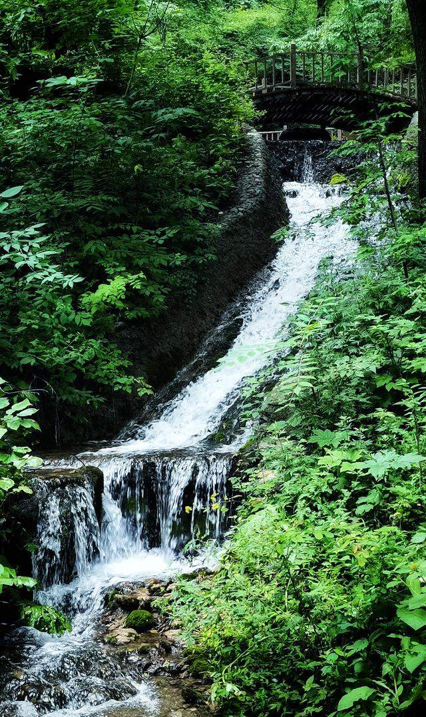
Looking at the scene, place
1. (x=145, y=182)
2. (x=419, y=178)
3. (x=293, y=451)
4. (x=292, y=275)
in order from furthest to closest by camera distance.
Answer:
1. (x=292, y=275)
2. (x=145, y=182)
3. (x=419, y=178)
4. (x=293, y=451)

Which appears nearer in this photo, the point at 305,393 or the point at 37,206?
the point at 305,393

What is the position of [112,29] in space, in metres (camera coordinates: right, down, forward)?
(-1.67, -5.49, 9.83)

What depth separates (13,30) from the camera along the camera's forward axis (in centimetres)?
926

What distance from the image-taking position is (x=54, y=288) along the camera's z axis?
702cm

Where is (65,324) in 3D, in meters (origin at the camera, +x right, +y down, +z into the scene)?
(-1.89, -0.43, 7.54)

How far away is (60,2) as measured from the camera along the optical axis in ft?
31.3

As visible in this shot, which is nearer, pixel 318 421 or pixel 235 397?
pixel 318 421

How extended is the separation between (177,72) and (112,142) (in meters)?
3.64

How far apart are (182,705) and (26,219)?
6.31 meters

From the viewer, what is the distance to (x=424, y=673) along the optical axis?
2.83 metres

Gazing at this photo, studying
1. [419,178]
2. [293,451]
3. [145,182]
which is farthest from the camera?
[145,182]

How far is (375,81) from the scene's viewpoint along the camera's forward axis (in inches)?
719

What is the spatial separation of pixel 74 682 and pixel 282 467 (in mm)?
2222

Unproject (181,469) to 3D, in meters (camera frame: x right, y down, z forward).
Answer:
(-0.35, 1.23, 6.48)

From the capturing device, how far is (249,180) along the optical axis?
12.0 metres

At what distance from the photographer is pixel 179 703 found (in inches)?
159

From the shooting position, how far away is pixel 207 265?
10117 mm

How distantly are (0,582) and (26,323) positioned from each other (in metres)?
3.52

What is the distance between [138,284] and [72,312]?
0.93 metres

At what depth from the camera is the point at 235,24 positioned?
2108cm

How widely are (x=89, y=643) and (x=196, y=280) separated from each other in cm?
611

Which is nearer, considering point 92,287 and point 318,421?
point 318,421
